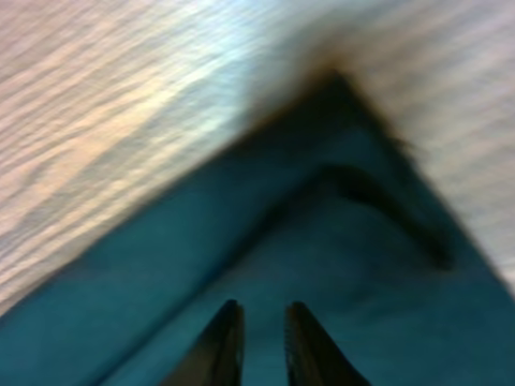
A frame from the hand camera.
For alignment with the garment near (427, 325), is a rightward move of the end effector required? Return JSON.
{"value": true}

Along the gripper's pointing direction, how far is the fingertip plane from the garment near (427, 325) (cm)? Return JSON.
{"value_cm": 5.2}

